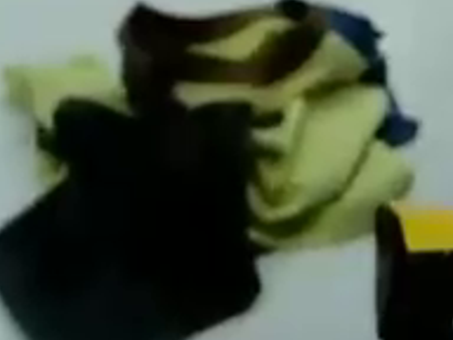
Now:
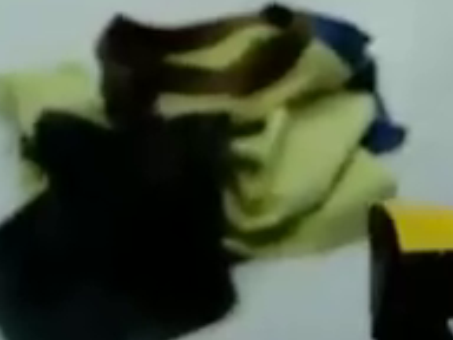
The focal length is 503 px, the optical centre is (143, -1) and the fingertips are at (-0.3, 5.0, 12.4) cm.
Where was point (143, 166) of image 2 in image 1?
[165, 153]
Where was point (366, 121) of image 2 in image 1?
[381, 114]
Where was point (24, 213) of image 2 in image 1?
[45, 202]
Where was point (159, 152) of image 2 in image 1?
[181, 140]
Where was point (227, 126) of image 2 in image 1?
[248, 115]
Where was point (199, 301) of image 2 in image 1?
[224, 291]
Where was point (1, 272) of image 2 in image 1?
[19, 263]
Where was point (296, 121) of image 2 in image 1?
[313, 112]
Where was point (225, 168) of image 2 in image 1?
[247, 157]
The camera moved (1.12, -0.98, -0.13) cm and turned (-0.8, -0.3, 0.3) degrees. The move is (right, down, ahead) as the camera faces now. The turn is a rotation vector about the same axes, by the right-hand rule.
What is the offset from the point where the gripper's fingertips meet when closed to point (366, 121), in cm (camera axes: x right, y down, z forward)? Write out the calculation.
Same point in image 1: (381, 114)
Lens distortion: too large to triangulate
Depth ≈ 30.0 cm
Right of the camera ≈ 14.6 cm
Down from the camera ≈ 8.0 cm
From the fingertips = (right, down, depth) − fingertips = (14.6, 8.0, 30.0) − (-0.3, 5.0, 12.4) = (14.9, 3.0, 17.6) cm
Between the fingers? no
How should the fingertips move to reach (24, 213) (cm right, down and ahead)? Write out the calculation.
Same point in image 1: (45, 202)
Lens distortion: too large to triangulate
Depth ≈ 22.8 cm
Right of the camera ≈ -5.9 cm
Down from the camera ≈ 10.6 cm
From the fingertips = (right, down, depth) − fingertips = (-5.9, 10.6, 22.8) − (-0.3, 5.0, 12.4) = (-5.6, 5.6, 10.4) cm
Between the fingers? no
